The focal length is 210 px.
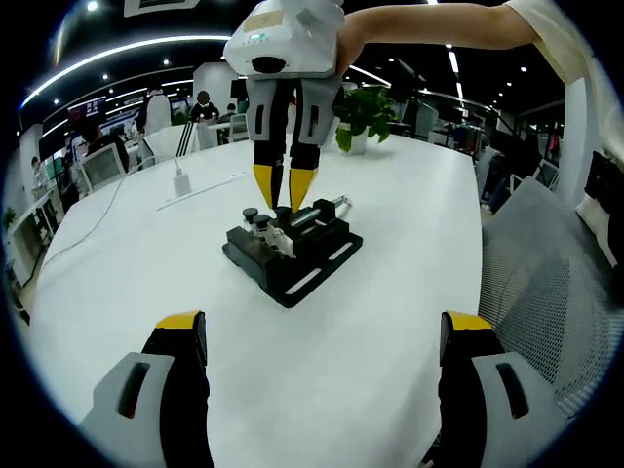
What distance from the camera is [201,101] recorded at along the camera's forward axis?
9.600ft

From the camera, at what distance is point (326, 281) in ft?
0.729

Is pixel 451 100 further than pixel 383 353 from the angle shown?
Yes

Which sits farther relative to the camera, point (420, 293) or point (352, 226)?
point (352, 226)

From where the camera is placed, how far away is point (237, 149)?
85.1cm

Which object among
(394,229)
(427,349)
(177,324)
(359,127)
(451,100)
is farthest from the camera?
(451,100)

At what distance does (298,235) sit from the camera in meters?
0.226

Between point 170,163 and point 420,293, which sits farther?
point 170,163

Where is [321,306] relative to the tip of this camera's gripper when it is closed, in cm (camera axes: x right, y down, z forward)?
(-0.1, 1.8, 7.7)

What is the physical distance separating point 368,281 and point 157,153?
1107 mm

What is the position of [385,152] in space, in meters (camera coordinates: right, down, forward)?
(0.307, -0.350, 0.876)

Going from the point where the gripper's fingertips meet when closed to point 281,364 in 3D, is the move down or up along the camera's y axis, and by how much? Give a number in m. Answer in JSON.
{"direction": "down", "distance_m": 0.051}

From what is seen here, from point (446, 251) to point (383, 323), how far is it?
0.174m

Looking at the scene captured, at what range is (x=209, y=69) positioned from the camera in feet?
12.538

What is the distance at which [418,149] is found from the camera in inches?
43.74

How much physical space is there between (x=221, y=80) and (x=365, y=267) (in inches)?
245.79

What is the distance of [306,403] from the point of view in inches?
4.39

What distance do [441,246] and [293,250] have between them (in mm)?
229

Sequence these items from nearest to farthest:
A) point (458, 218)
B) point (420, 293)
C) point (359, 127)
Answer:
point (420, 293), point (458, 218), point (359, 127)

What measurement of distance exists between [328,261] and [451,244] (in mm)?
211

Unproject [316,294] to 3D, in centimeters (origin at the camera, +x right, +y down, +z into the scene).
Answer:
(-0.3, 6.8, 20.5)

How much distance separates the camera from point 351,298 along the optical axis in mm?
203

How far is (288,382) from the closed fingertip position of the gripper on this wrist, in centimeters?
6.7

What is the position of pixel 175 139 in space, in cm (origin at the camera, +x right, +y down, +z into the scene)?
(-77.8, -47.9, 84.6)

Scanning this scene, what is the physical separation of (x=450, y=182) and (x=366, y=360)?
647mm

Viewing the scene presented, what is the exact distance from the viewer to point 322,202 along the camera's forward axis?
29.0 cm

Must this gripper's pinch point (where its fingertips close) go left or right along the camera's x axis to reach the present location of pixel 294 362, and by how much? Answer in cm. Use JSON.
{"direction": "left", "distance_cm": 2.3}
